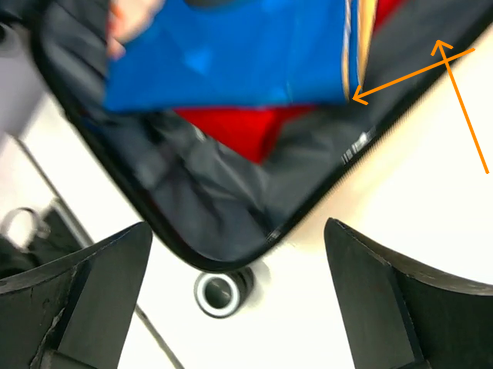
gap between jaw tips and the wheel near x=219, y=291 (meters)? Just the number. 0.186
